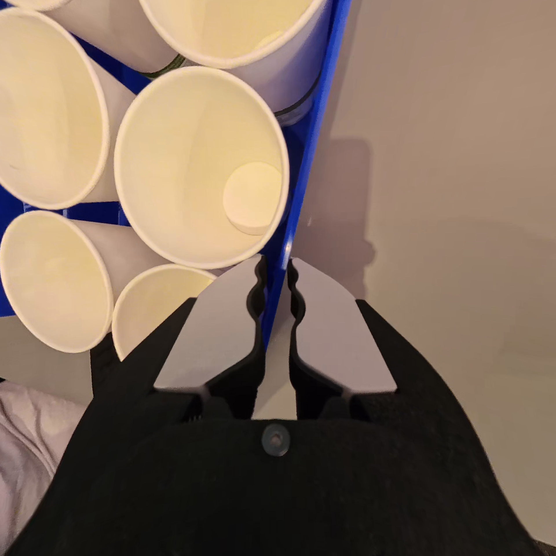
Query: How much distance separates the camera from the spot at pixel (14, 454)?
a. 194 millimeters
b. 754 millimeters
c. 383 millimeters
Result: c. 383 millimeters
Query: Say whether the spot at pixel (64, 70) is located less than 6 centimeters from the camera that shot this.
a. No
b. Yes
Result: a. No
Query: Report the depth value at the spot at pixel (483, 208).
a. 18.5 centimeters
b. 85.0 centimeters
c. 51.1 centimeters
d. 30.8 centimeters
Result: a. 18.5 centimeters
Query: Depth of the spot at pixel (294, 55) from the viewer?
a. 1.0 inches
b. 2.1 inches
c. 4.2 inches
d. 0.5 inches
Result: c. 4.2 inches
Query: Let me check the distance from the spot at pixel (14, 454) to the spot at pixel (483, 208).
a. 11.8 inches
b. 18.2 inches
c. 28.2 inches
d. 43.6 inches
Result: c. 28.2 inches
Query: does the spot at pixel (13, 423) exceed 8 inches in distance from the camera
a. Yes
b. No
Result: a. Yes
